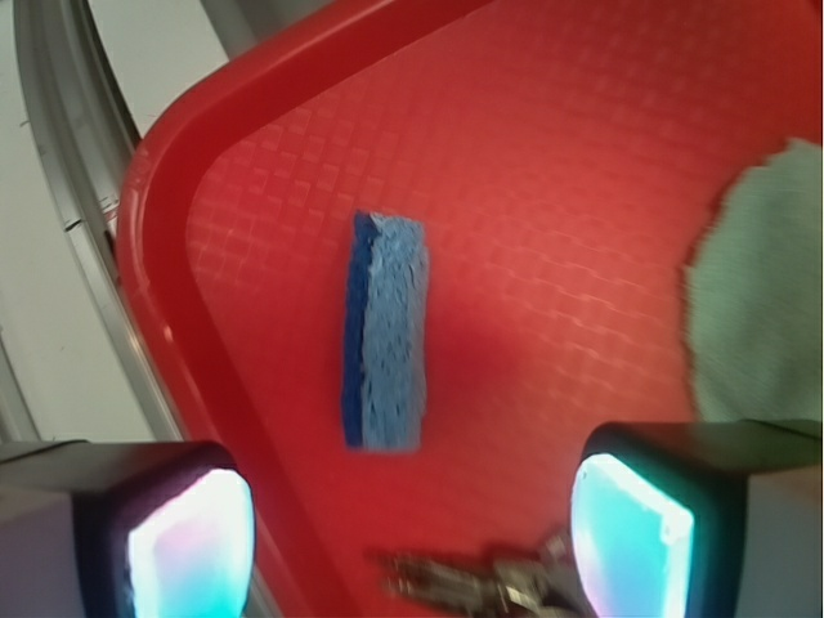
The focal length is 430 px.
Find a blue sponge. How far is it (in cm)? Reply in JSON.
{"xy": [384, 330], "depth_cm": 11.9}
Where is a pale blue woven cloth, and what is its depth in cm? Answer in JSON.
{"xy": [760, 296], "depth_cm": 12.2}
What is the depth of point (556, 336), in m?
0.141
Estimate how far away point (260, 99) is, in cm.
14.3
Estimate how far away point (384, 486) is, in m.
0.148
